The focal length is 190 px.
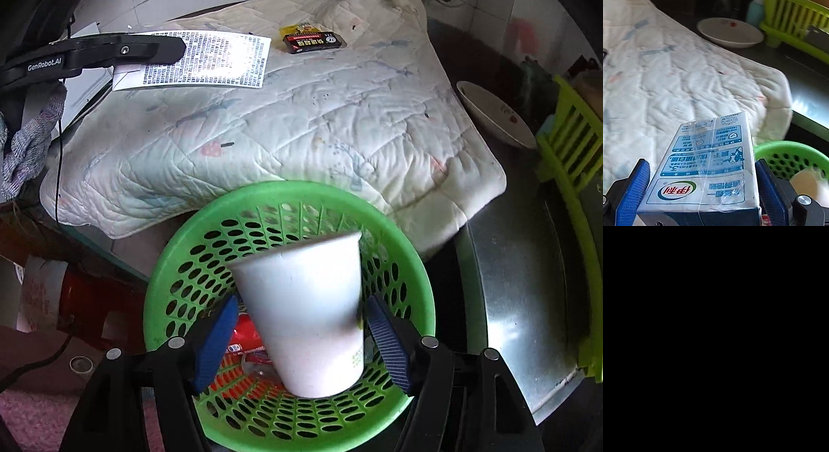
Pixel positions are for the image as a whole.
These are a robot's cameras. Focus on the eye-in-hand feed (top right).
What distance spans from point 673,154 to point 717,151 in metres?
0.028

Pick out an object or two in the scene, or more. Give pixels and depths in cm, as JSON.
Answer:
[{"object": "white bowl", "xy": [729, 32], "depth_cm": 53.5}, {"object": "green dish rack", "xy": [826, 27], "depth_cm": 39.5}, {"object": "green perforated basket", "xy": [808, 157], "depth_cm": 33.3}]

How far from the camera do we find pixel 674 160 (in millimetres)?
113

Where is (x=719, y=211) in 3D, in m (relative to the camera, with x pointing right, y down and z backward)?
(0.002, 0.040, -0.071)

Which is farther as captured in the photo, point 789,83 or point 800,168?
point 789,83

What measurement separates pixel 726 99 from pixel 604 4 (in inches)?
14.47

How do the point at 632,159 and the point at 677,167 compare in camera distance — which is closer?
the point at 677,167

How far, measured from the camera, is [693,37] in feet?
1.467

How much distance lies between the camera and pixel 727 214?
7.1cm

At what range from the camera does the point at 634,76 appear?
0.341 m

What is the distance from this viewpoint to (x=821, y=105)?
37.8cm

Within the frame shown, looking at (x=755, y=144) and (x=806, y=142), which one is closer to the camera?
(x=755, y=144)

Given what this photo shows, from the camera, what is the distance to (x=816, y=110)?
0.362 meters

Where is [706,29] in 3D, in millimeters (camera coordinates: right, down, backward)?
(-23, -236, -502)

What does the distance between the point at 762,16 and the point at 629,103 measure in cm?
48.8

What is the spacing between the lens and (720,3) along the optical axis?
62.3 centimetres

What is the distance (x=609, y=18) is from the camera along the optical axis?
0.387 meters

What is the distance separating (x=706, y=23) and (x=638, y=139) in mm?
410
